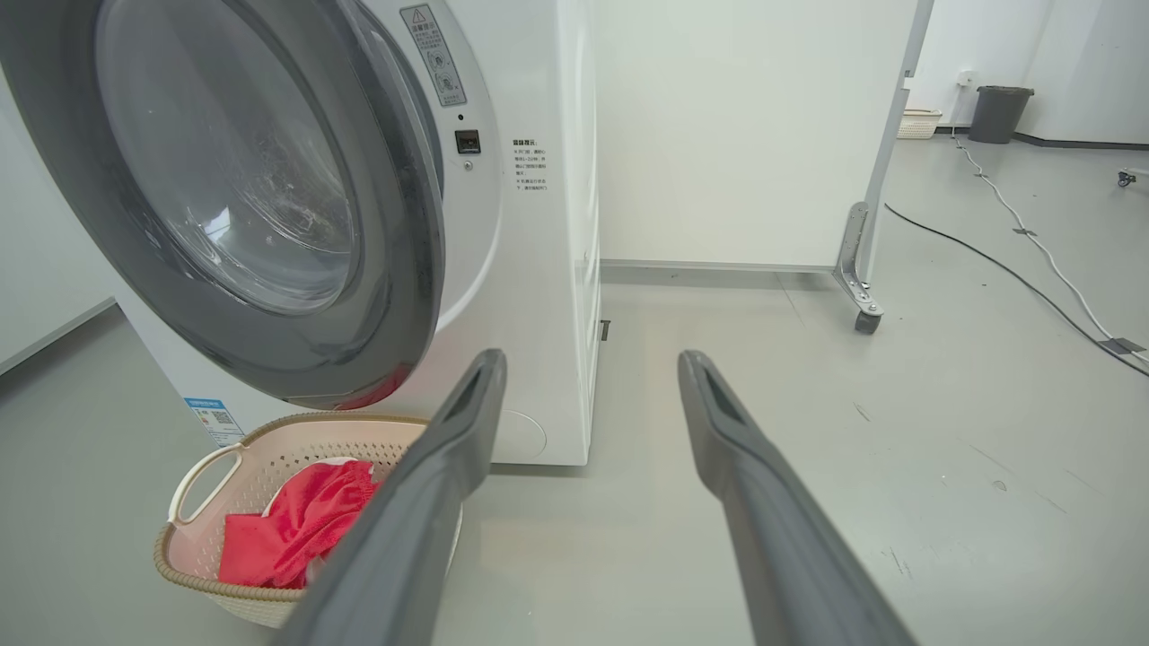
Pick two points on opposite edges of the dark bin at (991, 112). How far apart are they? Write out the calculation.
Physical size ~ 24.2 cm
Edge pixels: (975, 109), (1019, 119)
Size in the image = sqrt((1019 - 975)**2 + (119 - 109)**2) = 45 px
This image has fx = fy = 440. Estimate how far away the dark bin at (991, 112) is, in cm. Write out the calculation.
Depth = focal length * physical size / size in the image = 440 * 24.2 / 45 = 236.6 cm
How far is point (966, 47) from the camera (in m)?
2.395
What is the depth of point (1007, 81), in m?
2.397
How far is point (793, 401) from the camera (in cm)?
75.3
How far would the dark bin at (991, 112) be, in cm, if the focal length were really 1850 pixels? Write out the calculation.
Depth = focal length * physical size / size in the image = 1850 * 24.2 / 45 = 994.9 cm
